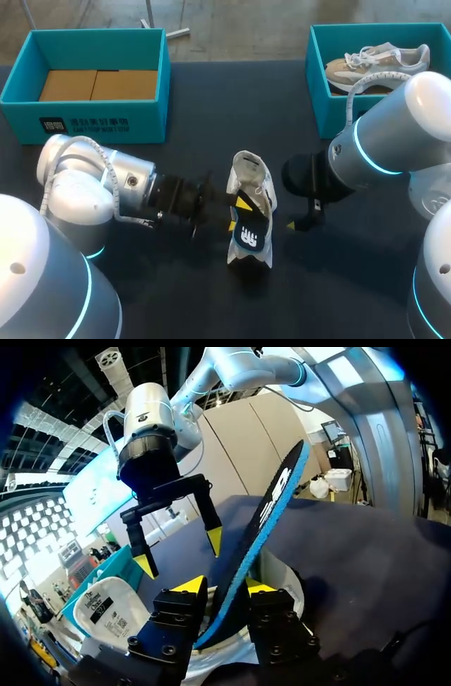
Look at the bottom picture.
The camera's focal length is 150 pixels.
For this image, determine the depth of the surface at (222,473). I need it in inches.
Roughly 81.8 in.
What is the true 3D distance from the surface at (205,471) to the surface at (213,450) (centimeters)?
About 32.6 cm.
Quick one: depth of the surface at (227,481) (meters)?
2.124 m or so.
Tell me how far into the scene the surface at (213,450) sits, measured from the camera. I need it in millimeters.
That's 1969 mm.
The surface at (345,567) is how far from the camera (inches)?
6.3 in.
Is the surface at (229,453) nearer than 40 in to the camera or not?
No
